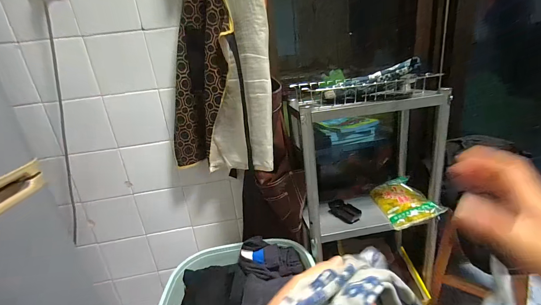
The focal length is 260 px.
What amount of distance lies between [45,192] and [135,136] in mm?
256

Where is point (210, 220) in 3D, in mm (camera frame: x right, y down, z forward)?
(-204, 230, 879)

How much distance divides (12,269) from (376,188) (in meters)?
0.997

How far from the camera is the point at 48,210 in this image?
681 millimetres

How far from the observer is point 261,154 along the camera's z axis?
0.673m

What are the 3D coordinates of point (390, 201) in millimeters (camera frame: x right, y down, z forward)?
(370, 151, 797)

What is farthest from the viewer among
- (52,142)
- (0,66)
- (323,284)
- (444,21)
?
(444,21)

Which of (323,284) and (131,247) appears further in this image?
(131,247)

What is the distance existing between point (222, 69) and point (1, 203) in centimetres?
56.2

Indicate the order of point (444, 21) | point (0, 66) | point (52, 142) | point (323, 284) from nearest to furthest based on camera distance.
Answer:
point (323, 284)
point (0, 66)
point (52, 142)
point (444, 21)

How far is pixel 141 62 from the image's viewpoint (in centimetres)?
69.8

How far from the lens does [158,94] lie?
2.392 feet

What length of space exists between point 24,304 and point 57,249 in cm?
13.3

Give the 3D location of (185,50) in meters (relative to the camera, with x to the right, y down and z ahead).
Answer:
(-0.224, -0.267, 0.678)

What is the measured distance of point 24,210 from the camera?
0.610 meters

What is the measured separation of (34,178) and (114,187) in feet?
0.613

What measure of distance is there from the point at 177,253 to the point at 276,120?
0.755m

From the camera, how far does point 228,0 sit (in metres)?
0.613

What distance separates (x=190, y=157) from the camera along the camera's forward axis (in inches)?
29.40

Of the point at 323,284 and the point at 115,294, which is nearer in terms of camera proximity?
the point at 323,284

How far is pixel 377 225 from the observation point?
0.753m

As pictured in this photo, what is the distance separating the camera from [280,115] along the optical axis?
2.401 ft

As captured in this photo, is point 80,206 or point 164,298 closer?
point 164,298
